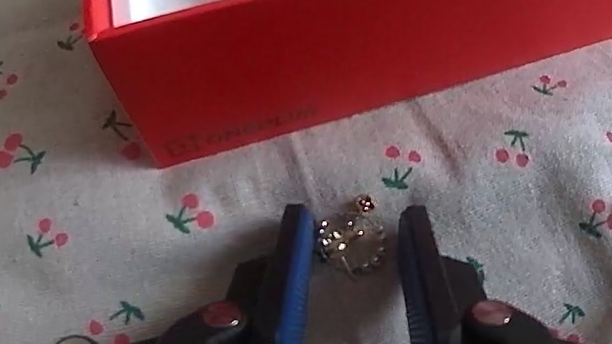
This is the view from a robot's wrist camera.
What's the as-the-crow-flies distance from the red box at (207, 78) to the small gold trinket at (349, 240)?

0.052 m

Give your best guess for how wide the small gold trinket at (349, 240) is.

0.016 m

